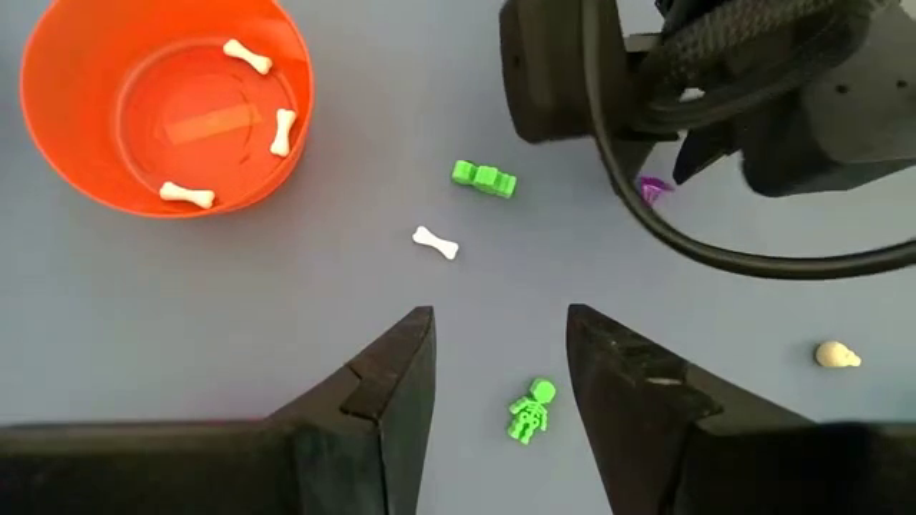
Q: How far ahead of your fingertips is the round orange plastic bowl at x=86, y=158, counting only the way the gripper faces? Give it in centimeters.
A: 11.5
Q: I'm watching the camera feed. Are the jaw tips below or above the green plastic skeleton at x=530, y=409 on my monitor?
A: above
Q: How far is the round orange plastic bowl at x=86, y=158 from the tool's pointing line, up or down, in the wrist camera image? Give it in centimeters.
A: up by 2.3
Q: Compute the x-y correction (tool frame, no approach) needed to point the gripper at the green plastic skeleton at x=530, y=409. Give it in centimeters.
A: right by 2.8 and down by 10.7
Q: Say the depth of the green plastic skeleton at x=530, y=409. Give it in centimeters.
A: 24.6
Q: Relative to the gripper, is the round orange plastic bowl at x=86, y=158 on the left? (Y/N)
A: Y
